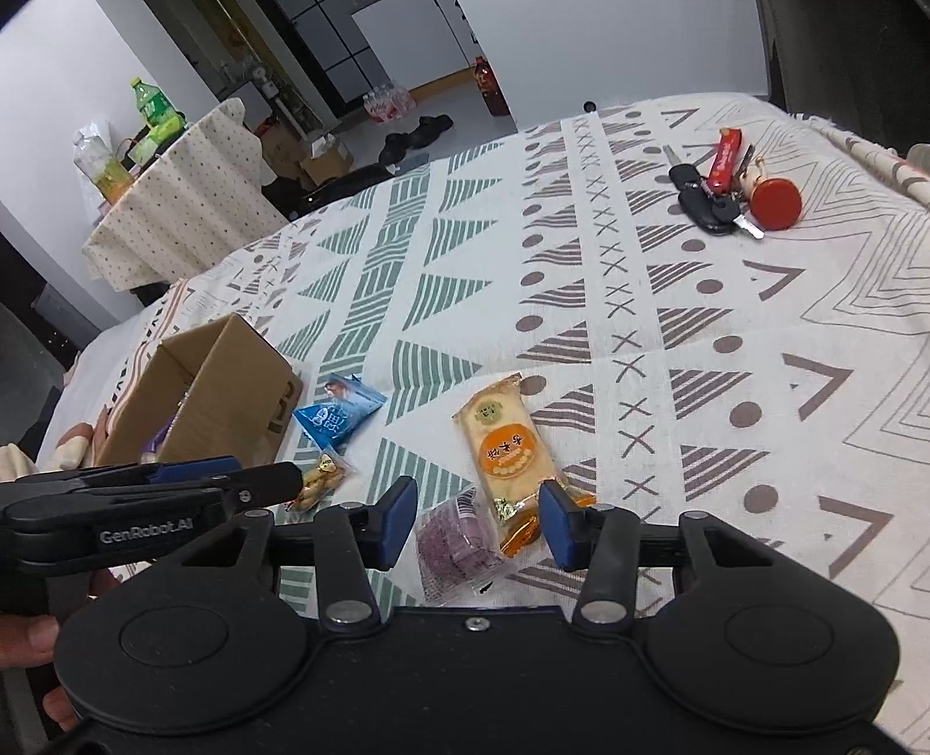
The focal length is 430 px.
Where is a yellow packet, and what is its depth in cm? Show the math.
Location: (511, 457)
Edges: (481, 476), (549, 452)
Size in pixels = sqrt((549 - 481)^2 + (476 - 452)^2) = 72 px
Physical size ≈ 3.7 cm
Distance from the camera = focal length * physical size / size in pixels = 430 * 3.7 / 72 = 22.1 cm
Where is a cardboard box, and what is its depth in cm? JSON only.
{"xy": [243, 389], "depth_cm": 30.8}
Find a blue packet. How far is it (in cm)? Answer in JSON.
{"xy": [334, 417], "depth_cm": 29.6}
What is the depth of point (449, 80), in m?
2.21
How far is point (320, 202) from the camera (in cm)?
123.0
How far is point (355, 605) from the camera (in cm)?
5.7
